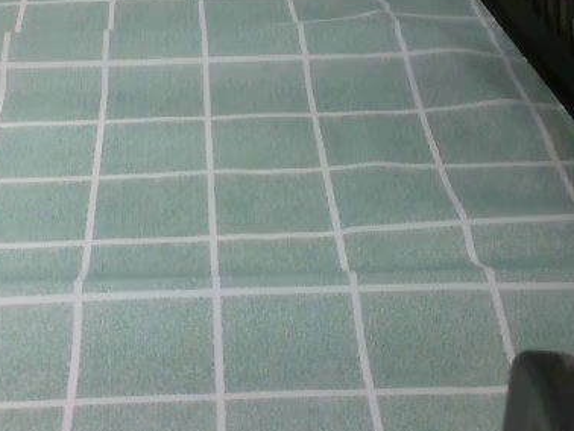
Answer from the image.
Input: Check which of the spot at (25,371) and the spot at (357,190) is farther from the camera.
Output: spot at (357,190)
Input: dist the spot at (50,5) to the spot at (233,129), in centimetres? Number only.
Output: 16.2
Input: Compute the depth of the spot at (40,179) in camera coordinates. Give it in centimetres. Number only.
Output: 39.2
Input: Depth estimate for the spot at (50,5), please. Give it in centimetres. Number only.
Output: 51.2
Input: Based on this photo, what's the distance between the spot at (70,100) and the spot at (25,371), in centimetres? Number only.
Output: 16.5
Input: So how far away from us is the spot at (321,316) in this picture, in centimetres? Number only.
Output: 33.2
